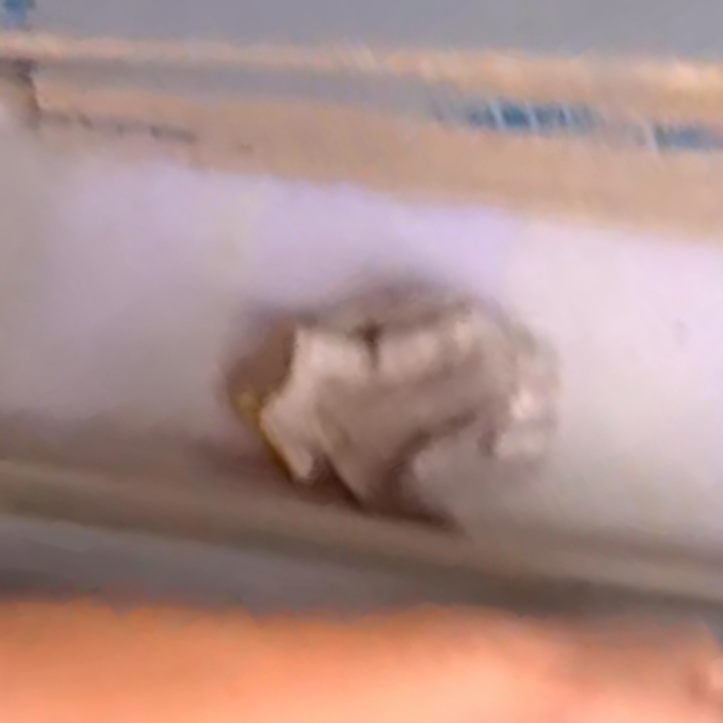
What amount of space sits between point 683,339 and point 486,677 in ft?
1.35

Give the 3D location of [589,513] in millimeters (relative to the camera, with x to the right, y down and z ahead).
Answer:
(122, 81, 791)

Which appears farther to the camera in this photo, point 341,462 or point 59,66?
point 59,66

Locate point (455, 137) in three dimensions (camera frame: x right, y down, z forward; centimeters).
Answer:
(5.4, -12.9, 87.4)

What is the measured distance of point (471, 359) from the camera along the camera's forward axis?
785 mm

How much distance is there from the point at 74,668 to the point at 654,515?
1.500 ft

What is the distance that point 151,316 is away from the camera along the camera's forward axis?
3.017 ft

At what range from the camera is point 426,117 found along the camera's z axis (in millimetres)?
876

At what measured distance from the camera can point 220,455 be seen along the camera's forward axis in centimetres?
82.2

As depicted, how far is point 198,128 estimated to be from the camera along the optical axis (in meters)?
0.91

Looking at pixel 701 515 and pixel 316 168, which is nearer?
pixel 701 515

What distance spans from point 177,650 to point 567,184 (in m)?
0.50

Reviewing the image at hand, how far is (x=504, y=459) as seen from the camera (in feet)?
2.57

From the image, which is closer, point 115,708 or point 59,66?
point 115,708

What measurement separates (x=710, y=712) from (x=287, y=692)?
0.499ft

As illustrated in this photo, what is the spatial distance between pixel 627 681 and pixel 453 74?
1.417 feet

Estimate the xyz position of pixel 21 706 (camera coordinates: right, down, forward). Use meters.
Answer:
(-0.090, 0.091, 0.386)

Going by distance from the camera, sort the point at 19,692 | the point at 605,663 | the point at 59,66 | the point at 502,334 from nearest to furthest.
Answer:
the point at 19,692 < the point at 605,663 < the point at 502,334 < the point at 59,66

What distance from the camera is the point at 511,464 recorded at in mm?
785

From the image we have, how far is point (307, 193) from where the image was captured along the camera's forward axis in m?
0.91

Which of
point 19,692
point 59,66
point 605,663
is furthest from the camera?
point 59,66

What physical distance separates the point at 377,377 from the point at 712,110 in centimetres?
22.8

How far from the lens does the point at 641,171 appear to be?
0.84m
